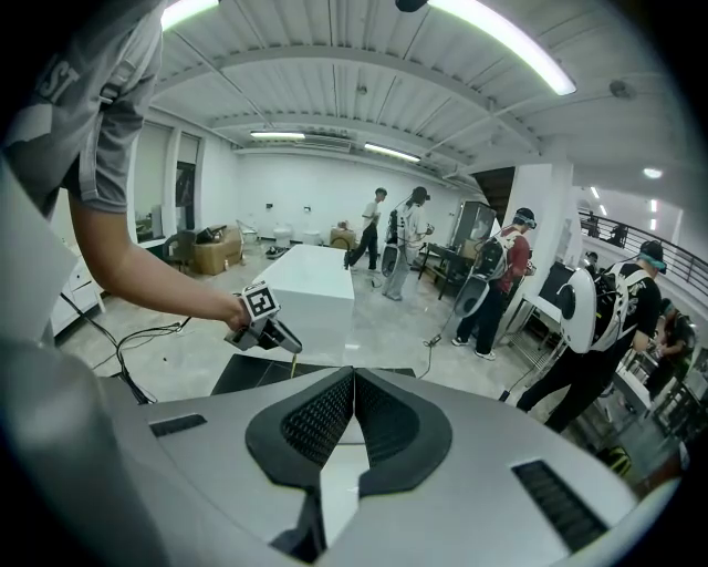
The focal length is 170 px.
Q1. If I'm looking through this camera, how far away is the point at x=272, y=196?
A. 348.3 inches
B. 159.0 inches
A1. B

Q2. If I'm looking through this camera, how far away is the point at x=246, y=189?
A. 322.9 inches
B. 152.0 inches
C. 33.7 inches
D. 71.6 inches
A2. B

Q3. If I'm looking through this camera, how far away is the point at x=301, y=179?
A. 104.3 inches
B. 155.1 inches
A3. B

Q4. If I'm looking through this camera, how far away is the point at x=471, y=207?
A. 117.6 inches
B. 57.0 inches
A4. A

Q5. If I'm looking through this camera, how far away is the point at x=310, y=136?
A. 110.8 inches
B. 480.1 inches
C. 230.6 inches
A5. A

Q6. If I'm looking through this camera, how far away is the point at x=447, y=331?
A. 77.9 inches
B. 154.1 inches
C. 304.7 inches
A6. A

